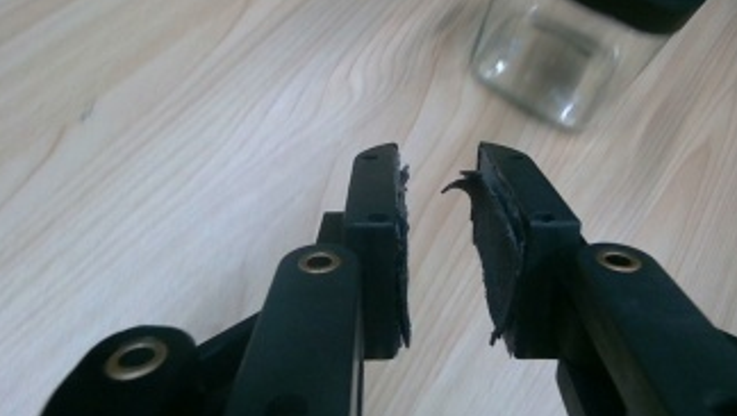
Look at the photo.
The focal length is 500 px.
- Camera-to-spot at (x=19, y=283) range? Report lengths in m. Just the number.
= 0.184
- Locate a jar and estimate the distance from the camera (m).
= (x=590, y=17), 0.184 meters
